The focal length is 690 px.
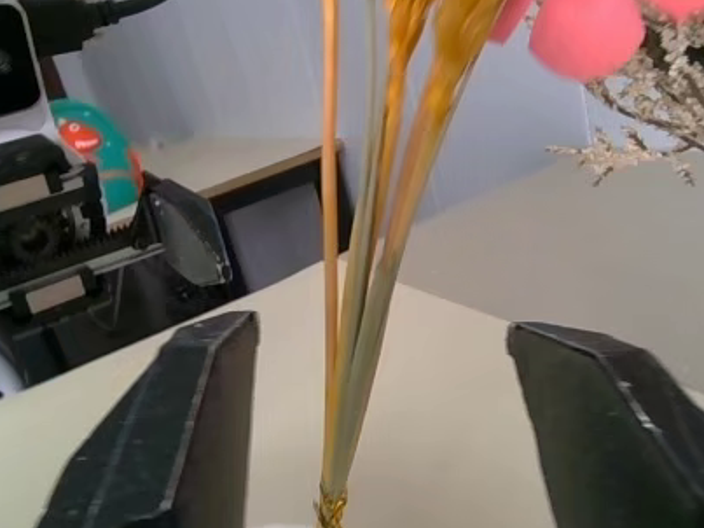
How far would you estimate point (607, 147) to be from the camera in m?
0.203

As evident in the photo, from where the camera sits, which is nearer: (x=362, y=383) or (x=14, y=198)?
(x=362, y=383)

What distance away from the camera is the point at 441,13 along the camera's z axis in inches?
3.73

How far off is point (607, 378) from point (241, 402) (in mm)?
45

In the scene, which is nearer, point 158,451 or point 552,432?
point 158,451

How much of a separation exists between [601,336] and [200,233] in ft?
0.444

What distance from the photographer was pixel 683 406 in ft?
0.242

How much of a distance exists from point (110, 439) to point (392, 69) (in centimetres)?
6.0

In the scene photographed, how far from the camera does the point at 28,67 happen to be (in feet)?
0.725

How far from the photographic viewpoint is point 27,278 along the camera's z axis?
0.221 metres

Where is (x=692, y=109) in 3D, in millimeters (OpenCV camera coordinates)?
(82, -37, 168)

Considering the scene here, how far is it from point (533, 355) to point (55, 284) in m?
0.178

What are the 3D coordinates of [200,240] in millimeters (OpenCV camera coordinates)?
(-44, -7, 201)

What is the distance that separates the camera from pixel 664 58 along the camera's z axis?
164 millimetres

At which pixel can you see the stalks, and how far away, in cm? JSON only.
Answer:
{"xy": [362, 291], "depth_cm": 10.9}

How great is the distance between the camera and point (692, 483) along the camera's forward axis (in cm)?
6.6

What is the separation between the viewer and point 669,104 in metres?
0.171

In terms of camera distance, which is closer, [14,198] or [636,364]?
[636,364]
